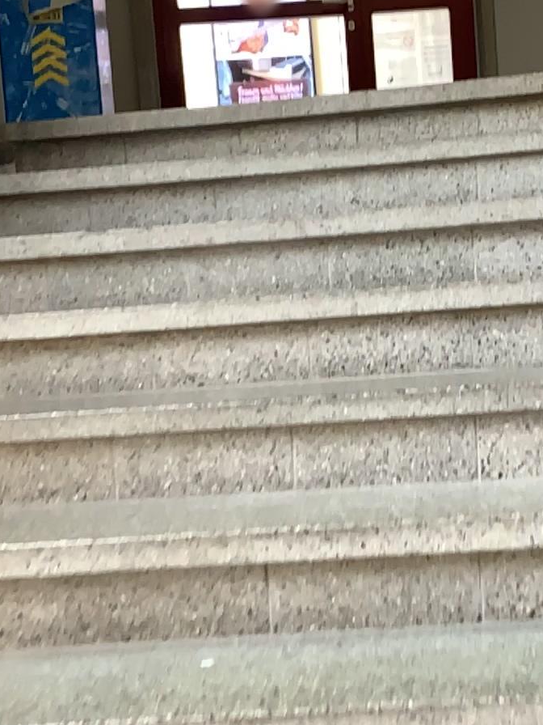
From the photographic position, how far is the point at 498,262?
2524 mm

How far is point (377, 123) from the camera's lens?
3.18m

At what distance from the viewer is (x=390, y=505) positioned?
183cm

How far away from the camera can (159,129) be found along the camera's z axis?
10.5 feet

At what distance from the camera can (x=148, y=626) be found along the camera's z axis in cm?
185

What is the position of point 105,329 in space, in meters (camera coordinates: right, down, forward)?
(-0.32, -0.06, 2.50)

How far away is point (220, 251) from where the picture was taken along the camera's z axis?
2.68 metres

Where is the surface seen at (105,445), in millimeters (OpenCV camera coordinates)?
(-282, 141, 2230)

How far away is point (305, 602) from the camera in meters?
1.84

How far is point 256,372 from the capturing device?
228 cm

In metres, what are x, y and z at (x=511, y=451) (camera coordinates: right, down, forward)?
(0.38, 0.14, 2.02)

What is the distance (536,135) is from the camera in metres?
3.05
